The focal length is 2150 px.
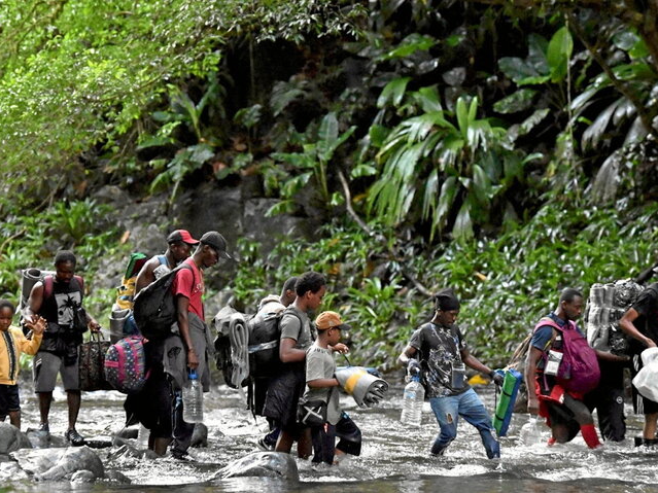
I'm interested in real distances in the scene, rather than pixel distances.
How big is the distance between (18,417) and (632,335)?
5.78 meters

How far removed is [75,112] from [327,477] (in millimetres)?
17018

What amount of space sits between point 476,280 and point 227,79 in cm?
1367

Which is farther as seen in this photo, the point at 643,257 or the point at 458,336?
the point at 643,257

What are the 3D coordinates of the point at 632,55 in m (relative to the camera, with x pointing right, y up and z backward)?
(4.84, 3.05, -34.33)

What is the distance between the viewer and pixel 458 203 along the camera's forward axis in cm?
3802

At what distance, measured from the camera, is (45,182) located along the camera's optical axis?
48342mm

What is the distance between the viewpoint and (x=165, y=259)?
60.8 ft

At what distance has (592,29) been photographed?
38.7m

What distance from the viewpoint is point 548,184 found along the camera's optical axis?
122ft

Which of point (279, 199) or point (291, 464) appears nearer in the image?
point (291, 464)

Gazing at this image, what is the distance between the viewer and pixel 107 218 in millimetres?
45724

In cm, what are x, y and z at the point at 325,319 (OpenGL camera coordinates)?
(-2, -54, -1587)

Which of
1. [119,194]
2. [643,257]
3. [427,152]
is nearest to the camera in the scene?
[643,257]

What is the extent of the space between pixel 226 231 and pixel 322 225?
214 cm

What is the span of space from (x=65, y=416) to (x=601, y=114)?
13108mm

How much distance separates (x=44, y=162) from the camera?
34727 millimetres

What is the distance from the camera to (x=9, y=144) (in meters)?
32.0

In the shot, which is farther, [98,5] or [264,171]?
[264,171]

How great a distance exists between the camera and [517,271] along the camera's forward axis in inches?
1307

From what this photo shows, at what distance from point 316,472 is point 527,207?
73.1 feet

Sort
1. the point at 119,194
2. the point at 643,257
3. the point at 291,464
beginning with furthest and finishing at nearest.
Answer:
the point at 119,194 > the point at 643,257 > the point at 291,464

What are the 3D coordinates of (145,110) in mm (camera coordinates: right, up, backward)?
(-3779, 2802, -44364)
